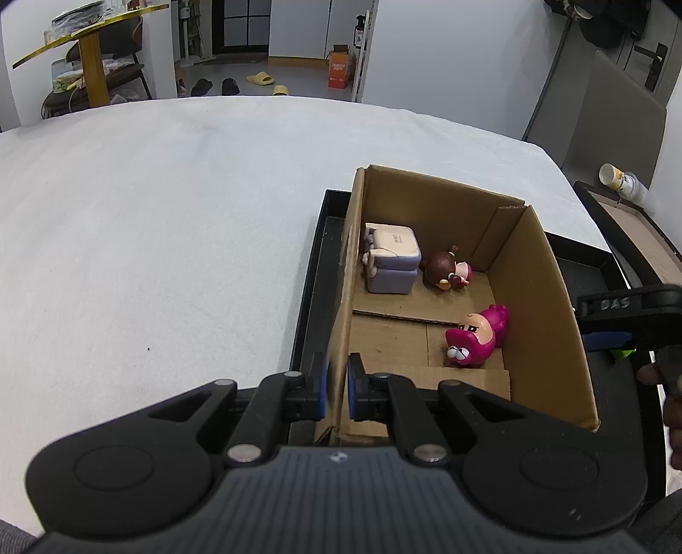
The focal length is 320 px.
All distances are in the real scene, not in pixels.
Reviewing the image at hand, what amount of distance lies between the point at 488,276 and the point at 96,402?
368 mm

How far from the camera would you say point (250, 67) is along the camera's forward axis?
2.061 m

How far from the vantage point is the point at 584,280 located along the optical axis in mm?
322

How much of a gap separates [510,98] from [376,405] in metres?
1.697

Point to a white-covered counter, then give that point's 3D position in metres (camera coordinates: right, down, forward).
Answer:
(171, 213), at (-0.187, -0.080, 0.318)

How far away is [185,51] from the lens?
6.985 feet

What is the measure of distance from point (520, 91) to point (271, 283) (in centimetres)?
162.2

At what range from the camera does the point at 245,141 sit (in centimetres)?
43.4

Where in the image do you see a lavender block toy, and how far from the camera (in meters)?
(392, 264), 0.236 meters

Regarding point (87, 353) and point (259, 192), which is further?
point (259, 192)

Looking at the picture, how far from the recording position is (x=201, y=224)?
31.1 cm

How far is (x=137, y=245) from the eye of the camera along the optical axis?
0.284 meters

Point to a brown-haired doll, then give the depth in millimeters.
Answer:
[446,271], 257 millimeters

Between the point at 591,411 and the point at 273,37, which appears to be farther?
the point at 273,37

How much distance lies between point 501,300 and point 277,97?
1.854 ft

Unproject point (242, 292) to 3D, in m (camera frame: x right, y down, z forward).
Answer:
(-0.080, 0.007, 0.263)

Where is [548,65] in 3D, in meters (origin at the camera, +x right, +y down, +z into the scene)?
(1.029, -1.062, 1.001)

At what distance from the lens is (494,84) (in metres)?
1.170

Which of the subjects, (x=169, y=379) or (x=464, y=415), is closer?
(x=464, y=415)

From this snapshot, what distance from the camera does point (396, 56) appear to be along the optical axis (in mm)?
1155
